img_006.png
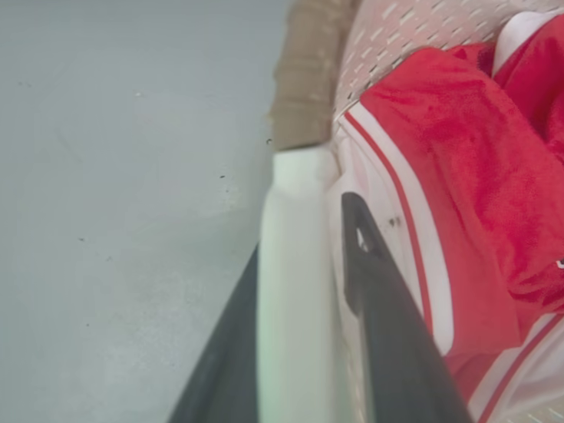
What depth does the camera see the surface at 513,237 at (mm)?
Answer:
188
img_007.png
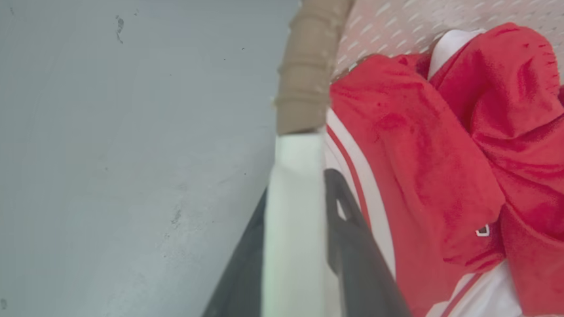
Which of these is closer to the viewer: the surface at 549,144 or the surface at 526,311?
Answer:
surface at 549,144
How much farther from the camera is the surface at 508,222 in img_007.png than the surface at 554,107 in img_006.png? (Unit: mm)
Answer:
31
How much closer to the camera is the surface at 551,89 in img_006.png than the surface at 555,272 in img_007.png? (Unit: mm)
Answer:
33
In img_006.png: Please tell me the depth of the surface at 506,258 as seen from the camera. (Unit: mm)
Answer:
189
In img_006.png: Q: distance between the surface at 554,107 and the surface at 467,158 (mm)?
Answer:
51
